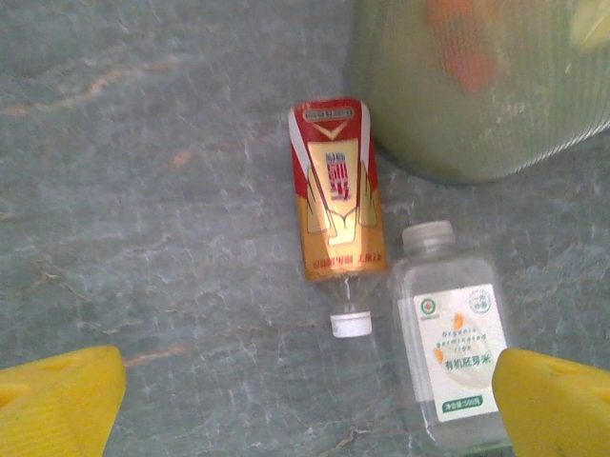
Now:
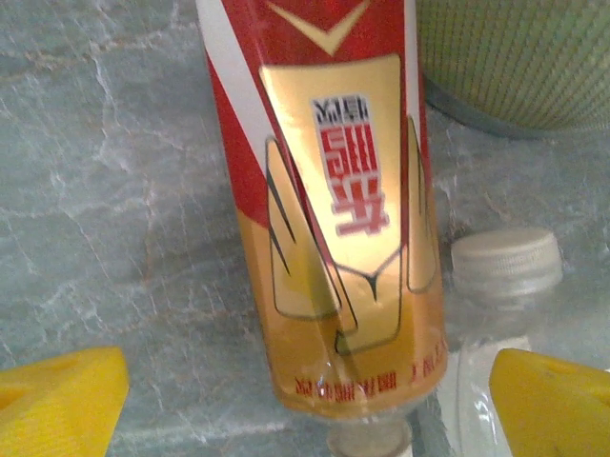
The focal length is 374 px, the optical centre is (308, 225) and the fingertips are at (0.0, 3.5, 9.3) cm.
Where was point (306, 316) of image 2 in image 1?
[317, 231]
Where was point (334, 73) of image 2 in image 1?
[333, 145]
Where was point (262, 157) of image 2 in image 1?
[306, 173]
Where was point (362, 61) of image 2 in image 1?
[344, 140]
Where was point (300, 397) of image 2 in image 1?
[314, 270]
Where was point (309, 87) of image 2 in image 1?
[324, 149]
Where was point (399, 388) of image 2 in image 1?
[354, 263]
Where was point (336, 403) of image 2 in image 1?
[327, 267]
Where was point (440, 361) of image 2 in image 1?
[378, 261]
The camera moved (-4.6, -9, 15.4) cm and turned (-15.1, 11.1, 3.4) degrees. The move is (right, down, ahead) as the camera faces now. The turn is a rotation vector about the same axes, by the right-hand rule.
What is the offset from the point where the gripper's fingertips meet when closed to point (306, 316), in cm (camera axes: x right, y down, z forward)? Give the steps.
Match in image 1: (317, 231)
Lens distortion: small
Corrected for the turn = (317, 231) rotated by (15.1, -11.1, -3.4) degrees = (240, 131)
Disparity in y = 131 − 316 = -185 px
Pixels from centre = 131 − 225 = -94 px
Depth = (focal length × move down − pixels from centre × move ahead) ÷ disparity = (374 × (-9) − (-94) × 15.4) ÷ (-185) = (-3366 − (-1447.6)) ÷ (-185) = -1918.4 ÷ (-185) = 10.4 cm
Right of the camera = (x − centre x) × depth ÷ focal length = (306 − 308) × 10.4 ÷ 374 = -0.1 cm
Down from the camera = (y − centre y) × depth ÷ focal length = (316 − 225) × 10.4 ÷ 374 = 2.5 cm
From the fingertips = (right, down, depth) − fingertips = (-0.1, 2.5, 10.4) − (0.0, 3.5, 9.3) = (-0.1, -1.0, 1.1) cm
Is that point where the fingertips would close? maybe
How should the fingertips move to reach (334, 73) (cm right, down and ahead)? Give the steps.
Match in image 1: (333, 145)
Lens distortion: small
Corrected for the turn = (333, 145) rotated by (15.1, -11.1, -3.4) degrees = (250, 32)
Disparity in x = 250 − 334 = -84 px
Pixels from centre = 250 − 308 = -58 px
Depth = (focal length × move right − pixels from centre × move ahead) ÷ disparity = (374 × (-4.6) − (-58) × 15.4) ÷ (-84) = (-1720.4 − (-893.2)) ÷ (-84) = -827.2 ÷ (-84) = 9.8 cm
Right of the camera = (x − centre x) × depth ÷ focal length = (334 − 308) × 9.8 ÷ 374 = 0.7 cm
Down from the camera = (y − centre y) × depth ÷ focal length = (73 − 225) × 9.8 ÷ 374 = -4.0 cm
From the fingertips = (right, down, depth) − fingertips = (0.7, -4.0, 9.8) − (0.0, 3.5, 9.3) = (0.7, -7.5, 0.5) cm
Is that point where the fingertips would close? no
